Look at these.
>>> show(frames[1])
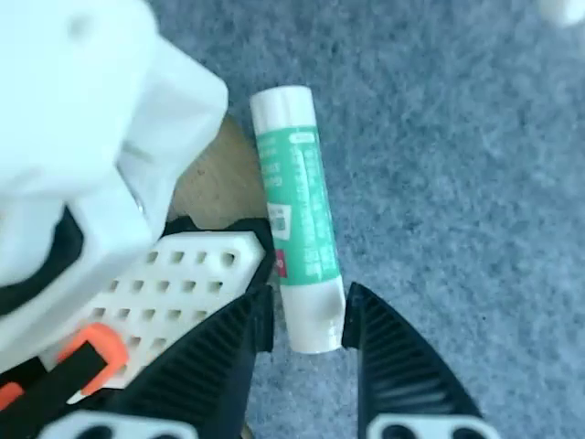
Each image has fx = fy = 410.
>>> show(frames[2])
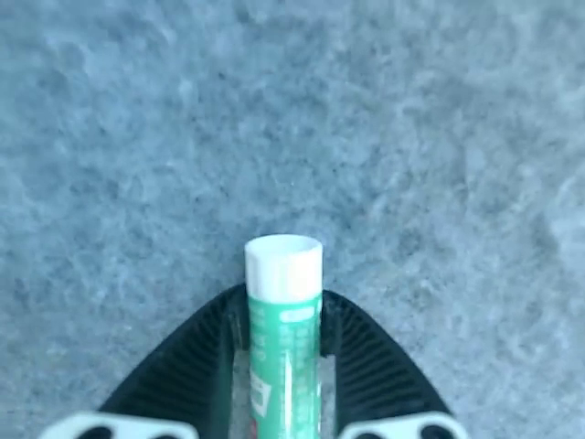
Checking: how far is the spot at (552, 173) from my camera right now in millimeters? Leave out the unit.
116
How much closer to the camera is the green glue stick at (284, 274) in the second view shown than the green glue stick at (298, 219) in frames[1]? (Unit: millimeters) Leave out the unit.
24
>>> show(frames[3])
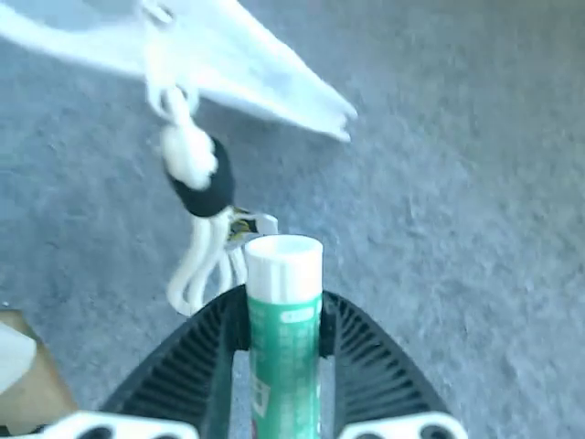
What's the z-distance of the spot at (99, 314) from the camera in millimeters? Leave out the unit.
224
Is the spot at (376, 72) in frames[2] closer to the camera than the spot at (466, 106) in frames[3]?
yep
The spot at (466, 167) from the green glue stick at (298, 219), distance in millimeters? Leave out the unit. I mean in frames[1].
55
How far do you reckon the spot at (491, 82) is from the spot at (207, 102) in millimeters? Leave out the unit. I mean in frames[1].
86
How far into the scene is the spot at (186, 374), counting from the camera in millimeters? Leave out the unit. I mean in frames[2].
89
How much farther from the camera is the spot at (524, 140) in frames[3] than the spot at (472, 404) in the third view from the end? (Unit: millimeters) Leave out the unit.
206
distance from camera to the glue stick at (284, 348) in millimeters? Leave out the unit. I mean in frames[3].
110
